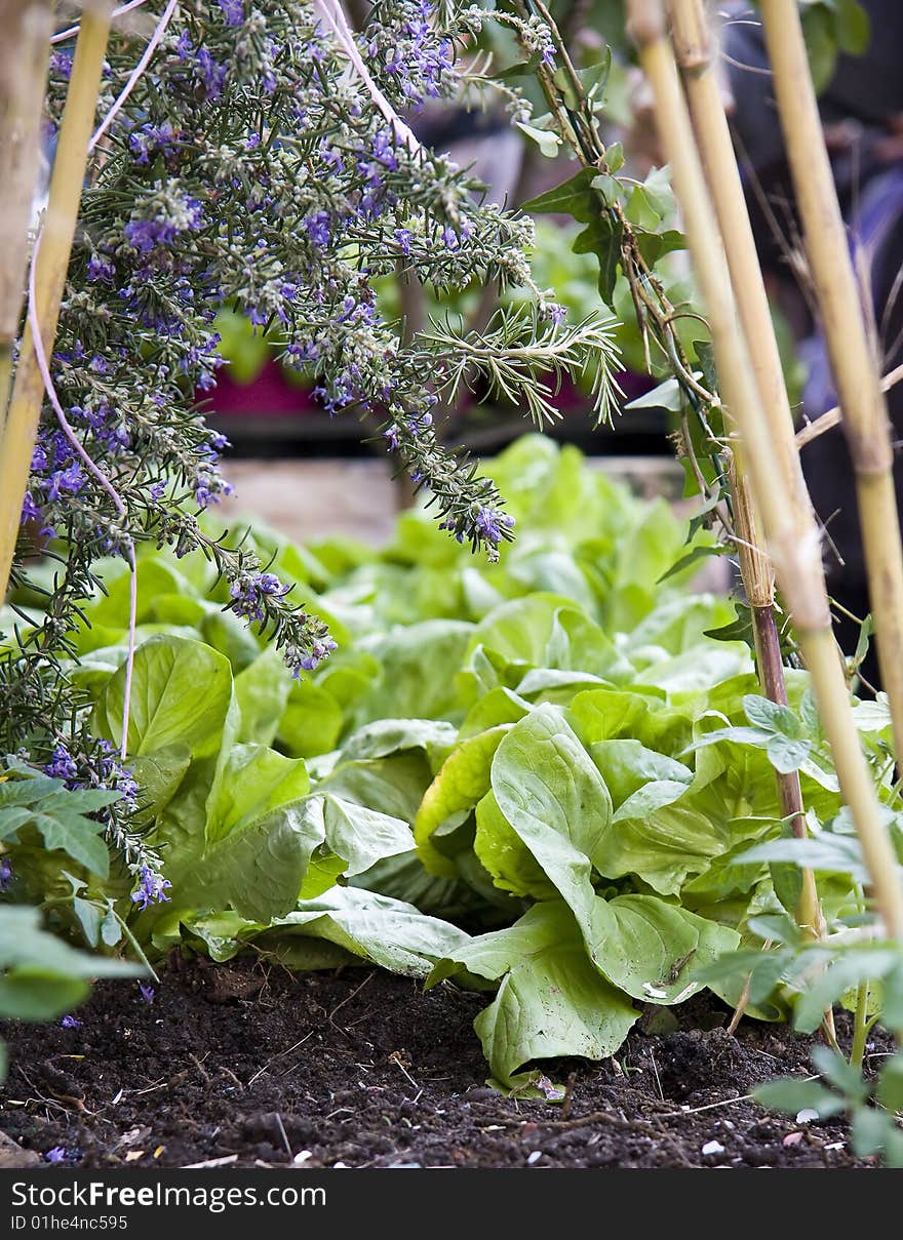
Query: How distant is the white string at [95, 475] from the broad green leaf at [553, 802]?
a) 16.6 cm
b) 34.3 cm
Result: b)
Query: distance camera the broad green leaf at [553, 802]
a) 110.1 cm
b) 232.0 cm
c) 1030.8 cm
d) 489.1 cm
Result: a)
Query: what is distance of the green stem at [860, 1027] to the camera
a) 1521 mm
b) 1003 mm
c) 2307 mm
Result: b)
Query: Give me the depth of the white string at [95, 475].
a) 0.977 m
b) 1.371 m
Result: a)
